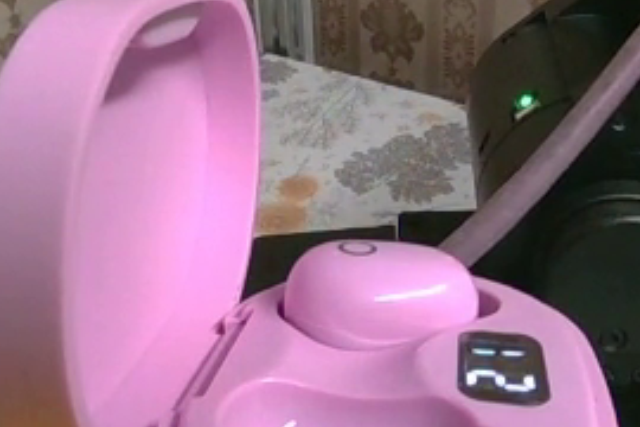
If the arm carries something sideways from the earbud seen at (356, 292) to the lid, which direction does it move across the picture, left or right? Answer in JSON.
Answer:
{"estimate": "left"}
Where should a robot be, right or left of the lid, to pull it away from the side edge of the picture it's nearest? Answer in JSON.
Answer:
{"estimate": "right"}
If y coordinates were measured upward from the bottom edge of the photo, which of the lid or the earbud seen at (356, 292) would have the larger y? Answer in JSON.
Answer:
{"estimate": "the lid"}
